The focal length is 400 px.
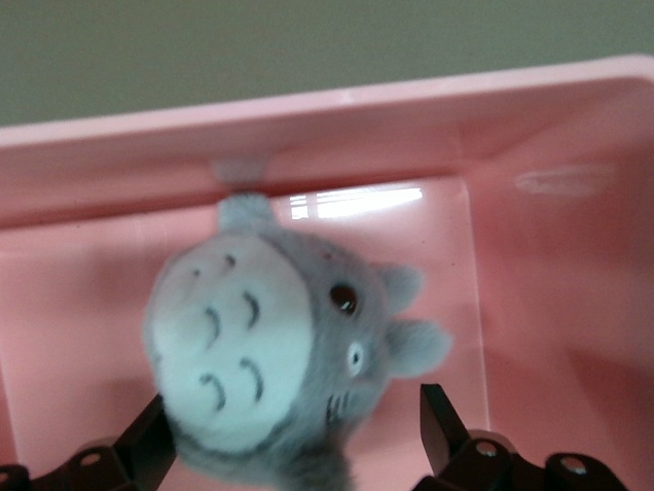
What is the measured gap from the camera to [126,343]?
179mm

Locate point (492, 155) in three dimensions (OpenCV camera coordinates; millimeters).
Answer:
(59, -32, 142)

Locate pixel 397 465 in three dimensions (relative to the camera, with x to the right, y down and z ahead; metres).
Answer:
(0.033, 0.103, 0.185)

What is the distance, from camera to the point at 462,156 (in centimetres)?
14.0

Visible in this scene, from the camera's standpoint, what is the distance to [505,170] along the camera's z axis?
142 millimetres

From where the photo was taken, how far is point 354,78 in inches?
6.91

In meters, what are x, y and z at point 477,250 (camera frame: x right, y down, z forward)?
(0.067, 0.002, 0.176)

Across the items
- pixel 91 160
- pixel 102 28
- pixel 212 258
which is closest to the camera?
pixel 91 160

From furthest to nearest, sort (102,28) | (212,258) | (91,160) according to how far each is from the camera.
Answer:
1. (102,28)
2. (212,258)
3. (91,160)

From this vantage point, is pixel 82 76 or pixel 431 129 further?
pixel 82 76

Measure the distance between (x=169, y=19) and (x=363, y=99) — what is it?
139 mm

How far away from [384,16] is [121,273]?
16.2 centimetres

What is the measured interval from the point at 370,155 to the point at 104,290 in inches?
5.28

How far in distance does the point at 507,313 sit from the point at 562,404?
3.8 cm

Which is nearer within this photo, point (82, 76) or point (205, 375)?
point (205, 375)

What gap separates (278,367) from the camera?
0.363 ft

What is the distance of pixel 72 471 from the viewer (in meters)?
0.10

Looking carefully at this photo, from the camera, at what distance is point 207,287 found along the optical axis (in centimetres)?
11.5

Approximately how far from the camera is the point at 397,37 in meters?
0.17

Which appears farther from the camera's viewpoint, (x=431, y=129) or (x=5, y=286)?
(x=5, y=286)

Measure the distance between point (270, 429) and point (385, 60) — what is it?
0.505ft

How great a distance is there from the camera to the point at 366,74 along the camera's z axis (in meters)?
0.17
